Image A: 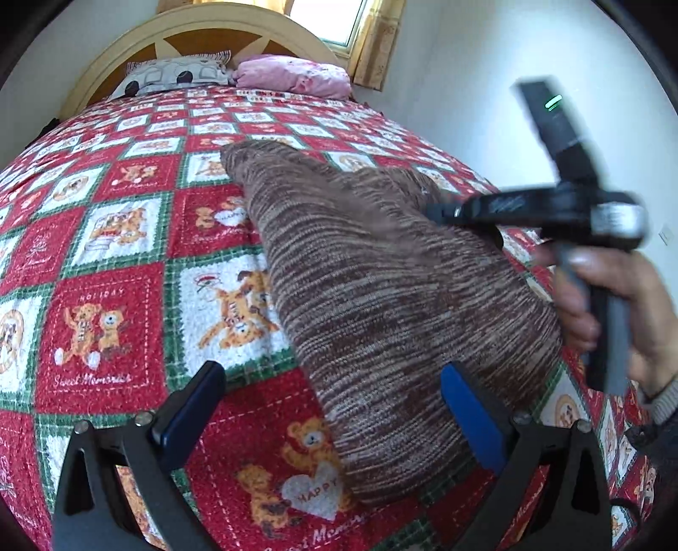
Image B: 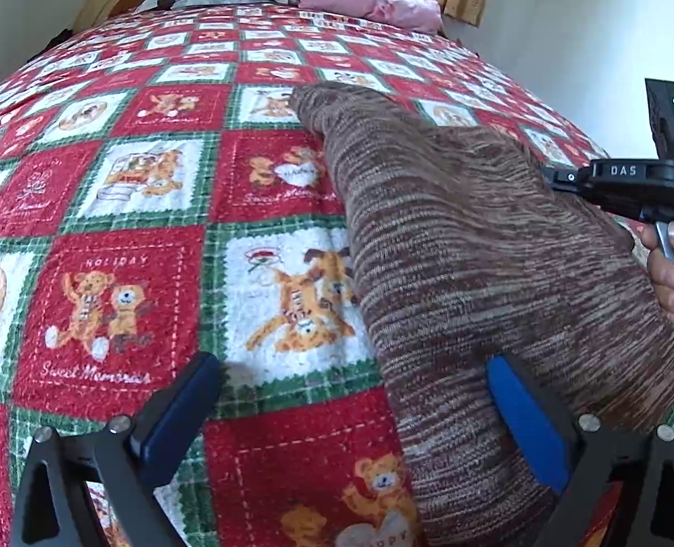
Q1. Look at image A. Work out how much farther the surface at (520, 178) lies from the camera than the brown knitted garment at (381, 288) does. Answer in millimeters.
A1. 1000 millimeters

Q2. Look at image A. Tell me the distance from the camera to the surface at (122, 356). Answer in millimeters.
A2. 99 millimeters

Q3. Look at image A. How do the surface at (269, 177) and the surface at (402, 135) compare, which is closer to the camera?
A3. the surface at (269, 177)

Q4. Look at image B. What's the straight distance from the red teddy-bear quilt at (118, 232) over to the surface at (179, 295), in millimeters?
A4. 57 millimeters

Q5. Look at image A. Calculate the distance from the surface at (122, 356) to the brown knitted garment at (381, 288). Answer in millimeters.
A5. 136 millimeters

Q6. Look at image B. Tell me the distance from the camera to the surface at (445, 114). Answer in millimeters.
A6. 308 millimeters

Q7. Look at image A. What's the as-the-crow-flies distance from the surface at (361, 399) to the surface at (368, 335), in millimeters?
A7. 27 millimeters

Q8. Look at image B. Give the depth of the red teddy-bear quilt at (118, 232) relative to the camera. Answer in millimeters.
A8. 139 millimeters

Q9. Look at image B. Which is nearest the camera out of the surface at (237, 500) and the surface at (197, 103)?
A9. the surface at (237, 500)

